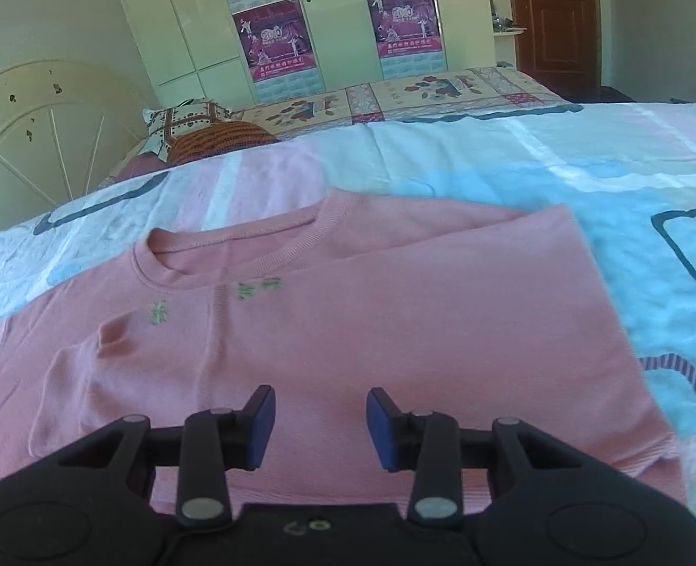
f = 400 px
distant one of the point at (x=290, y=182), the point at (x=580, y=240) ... the point at (x=290, y=182)
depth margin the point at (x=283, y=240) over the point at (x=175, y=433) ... 21.6 cm
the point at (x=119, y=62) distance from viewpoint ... 161.3 cm
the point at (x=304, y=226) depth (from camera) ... 31.0 cm
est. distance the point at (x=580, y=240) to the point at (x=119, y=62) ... 225.2 cm
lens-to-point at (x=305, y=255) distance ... 28.0 cm
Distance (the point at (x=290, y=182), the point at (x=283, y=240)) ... 10.0 cm
